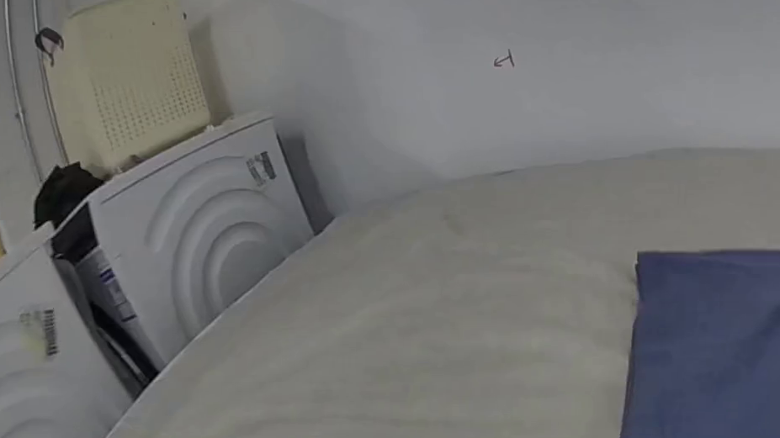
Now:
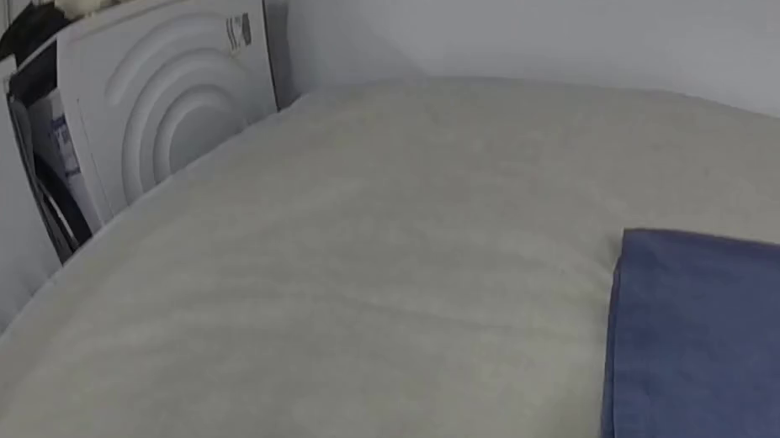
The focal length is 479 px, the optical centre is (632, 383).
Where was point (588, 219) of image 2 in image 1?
[599, 296]
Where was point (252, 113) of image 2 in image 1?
[290, 241]
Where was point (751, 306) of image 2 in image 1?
[761, 353]
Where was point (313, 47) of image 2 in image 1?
[336, 170]
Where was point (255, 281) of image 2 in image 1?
[303, 404]
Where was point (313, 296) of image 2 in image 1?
[354, 413]
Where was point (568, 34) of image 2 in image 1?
[568, 113]
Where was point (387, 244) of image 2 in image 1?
[416, 354]
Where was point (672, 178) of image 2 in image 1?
[680, 237]
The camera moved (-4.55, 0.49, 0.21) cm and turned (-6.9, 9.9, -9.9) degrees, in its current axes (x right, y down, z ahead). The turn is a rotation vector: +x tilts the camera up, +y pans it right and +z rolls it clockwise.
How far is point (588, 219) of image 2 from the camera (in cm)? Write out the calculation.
In image 1: (599, 296)
Lens distortion: small
Corrected for the turn = (599, 296) rotated by (6.9, -9.9, 9.9) degrees = (534, 220)
Shift in x = 534 − 588 = -54 px
Pixels from centre = 534 − 632 = -98 px
Depth = (focal length × move right − pixels from centre × move ahead) / shift = (479 × (-4.55) − (-98) × 0.21) / (-54) = (-2179.45 − (-20.58)) / (-54) = -2158.87 / (-54) = 40.0 cm
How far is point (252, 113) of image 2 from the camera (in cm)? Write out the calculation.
In image 1: (290, 241)
Lens distortion: too large to triangulate
Depth by eye ≈ 73.5 cm
